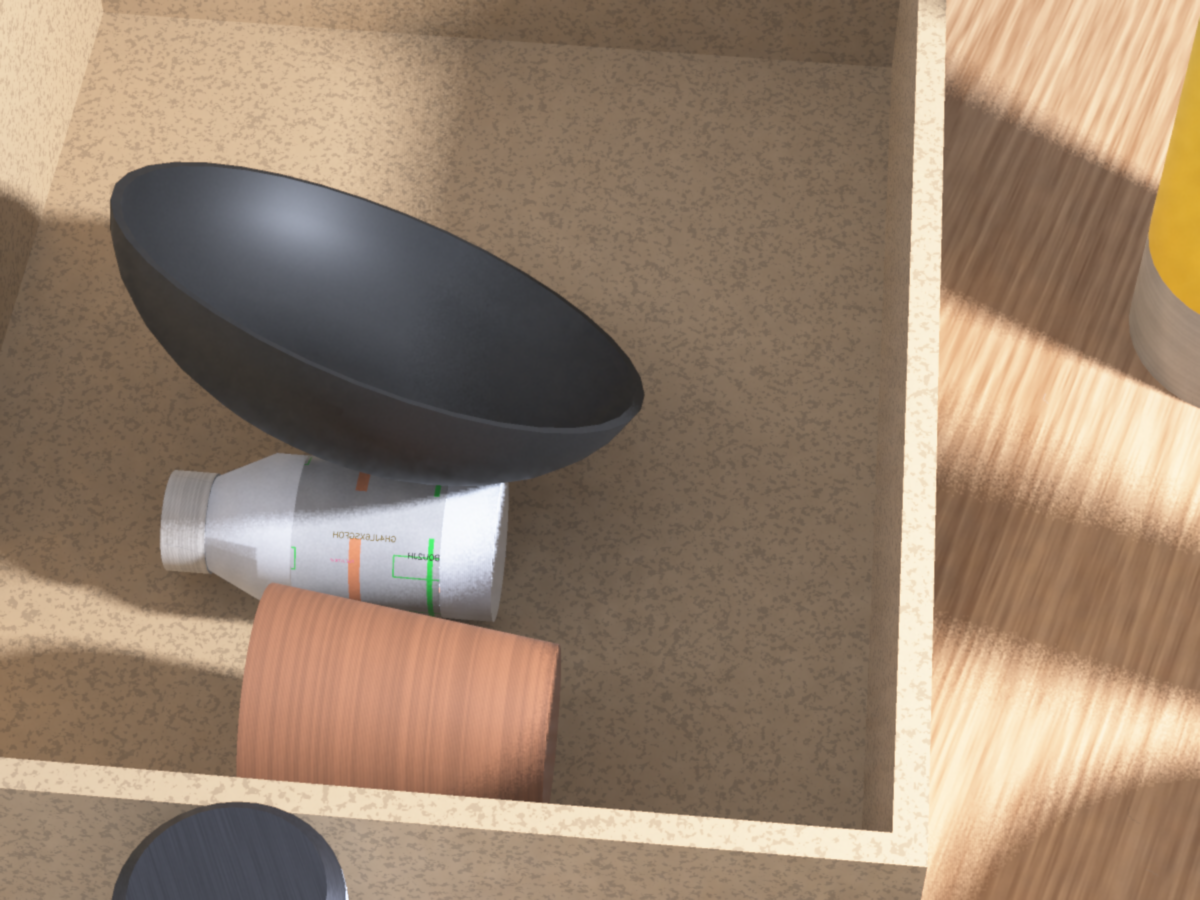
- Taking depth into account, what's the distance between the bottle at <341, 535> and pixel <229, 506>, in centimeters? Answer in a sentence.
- My estimate is 3.5 cm.
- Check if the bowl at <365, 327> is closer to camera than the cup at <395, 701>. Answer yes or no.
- No.
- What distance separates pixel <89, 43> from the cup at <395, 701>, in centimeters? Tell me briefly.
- Estimated: 34.5 cm.
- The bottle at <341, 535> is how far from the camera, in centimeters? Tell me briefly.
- Roughly 79.1 cm from the viewpoint.
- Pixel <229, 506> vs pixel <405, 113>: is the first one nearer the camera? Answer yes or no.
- Yes.
